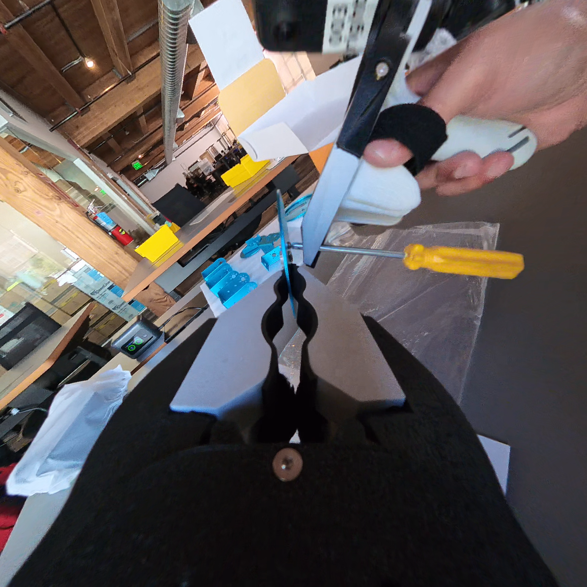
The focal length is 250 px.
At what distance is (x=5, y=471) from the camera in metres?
1.748

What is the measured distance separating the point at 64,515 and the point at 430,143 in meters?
0.186

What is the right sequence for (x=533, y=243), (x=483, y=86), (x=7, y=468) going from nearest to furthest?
(x=483, y=86) < (x=533, y=243) < (x=7, y=468)

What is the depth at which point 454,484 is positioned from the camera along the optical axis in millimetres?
50

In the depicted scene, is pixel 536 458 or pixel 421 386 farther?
pixel 536 458

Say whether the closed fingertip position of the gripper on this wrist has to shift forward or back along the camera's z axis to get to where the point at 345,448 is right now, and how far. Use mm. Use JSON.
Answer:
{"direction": "back", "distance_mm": 100}

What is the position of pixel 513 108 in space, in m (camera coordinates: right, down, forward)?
(0.121, -0.101, 0.135)

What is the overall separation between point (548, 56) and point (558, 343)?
156 mm

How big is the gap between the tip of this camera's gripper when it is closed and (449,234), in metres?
0.214

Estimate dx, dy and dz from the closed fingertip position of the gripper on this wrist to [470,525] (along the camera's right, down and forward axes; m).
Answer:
(0.030, 0.054, -0.110)

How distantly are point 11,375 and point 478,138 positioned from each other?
2.206 metres

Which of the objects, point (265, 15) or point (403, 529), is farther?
point (265, 15)

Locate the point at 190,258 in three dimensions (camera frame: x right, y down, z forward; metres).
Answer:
(-0.536, -0.183, 1.276)

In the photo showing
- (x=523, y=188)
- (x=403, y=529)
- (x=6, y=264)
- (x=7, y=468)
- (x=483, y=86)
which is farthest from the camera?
(x=6, y=264)

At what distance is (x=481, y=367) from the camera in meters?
0.169

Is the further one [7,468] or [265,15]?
[7,468]

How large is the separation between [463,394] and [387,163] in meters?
0.155

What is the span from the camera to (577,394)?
0.136 m

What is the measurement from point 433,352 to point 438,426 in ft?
0.504

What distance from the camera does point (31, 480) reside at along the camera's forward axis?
1.043 feet

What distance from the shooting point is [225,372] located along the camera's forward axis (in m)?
0.073

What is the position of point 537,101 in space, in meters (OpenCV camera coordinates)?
(0.131, -0.103, 0.132)

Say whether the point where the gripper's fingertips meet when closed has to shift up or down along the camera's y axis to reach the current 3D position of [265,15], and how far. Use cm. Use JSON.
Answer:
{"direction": "up", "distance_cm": 15.8}

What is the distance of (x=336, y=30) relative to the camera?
0.533 ft

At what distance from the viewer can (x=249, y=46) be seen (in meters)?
1.066

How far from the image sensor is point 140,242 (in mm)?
4297

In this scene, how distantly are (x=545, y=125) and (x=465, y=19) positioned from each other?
45.85 inches
